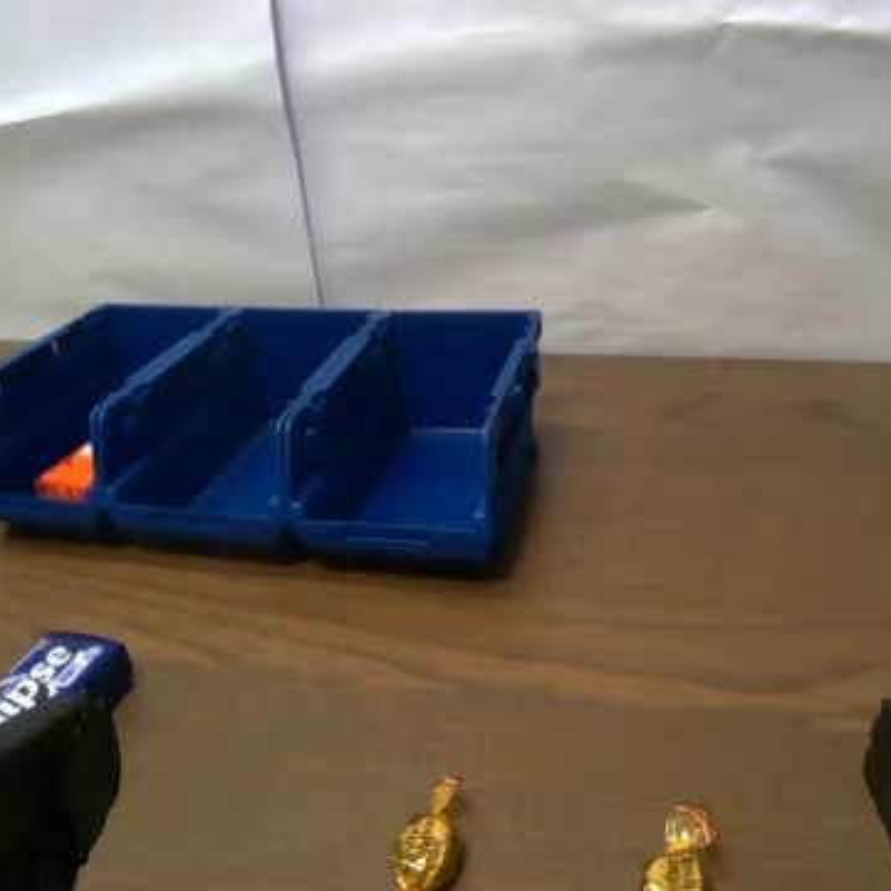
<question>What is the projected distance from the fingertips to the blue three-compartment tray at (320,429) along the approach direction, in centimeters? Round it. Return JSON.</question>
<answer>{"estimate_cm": 28}</answer>
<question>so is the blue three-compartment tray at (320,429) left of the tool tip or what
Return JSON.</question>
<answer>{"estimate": true}</answer>
